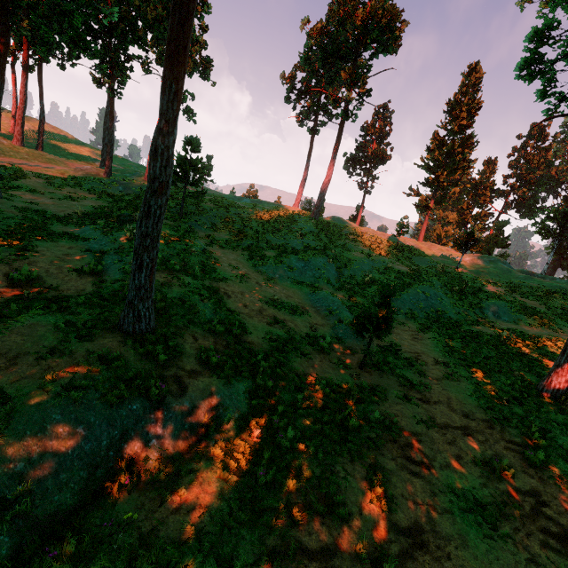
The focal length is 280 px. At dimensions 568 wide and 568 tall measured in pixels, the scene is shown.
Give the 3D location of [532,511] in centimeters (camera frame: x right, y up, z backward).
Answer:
(604, -552, -689)

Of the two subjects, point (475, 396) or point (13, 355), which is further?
point (475, 396)

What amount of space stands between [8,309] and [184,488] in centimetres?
687

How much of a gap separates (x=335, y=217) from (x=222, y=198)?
1561 centimetres

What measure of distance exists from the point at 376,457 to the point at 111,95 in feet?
128

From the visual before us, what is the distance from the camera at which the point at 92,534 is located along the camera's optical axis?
443cm

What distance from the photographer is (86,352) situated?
6.73 metres

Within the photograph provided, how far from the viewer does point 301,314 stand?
14.2 m

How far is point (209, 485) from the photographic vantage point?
18.1ft

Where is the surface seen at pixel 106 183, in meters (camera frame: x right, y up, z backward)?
(-18.16, 10.33, -29.12)

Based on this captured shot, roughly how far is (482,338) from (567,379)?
478 centimetres

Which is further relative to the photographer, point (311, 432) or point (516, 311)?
point (516, 311)

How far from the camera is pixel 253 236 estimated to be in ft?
78.3

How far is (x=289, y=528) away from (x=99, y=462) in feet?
12.1

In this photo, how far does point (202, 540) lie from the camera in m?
4.62

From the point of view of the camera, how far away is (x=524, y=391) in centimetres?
1164

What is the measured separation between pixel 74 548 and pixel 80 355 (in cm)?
375

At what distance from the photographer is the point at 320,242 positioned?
24.9m

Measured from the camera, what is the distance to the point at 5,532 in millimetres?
4051

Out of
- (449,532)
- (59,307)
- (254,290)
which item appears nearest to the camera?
(449,532)

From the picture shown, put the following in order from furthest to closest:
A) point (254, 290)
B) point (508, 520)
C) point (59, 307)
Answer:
point (254, 290), point (59, 307), point (508, 520)

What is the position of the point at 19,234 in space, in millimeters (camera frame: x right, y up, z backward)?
(-11930, 2218, -12789)
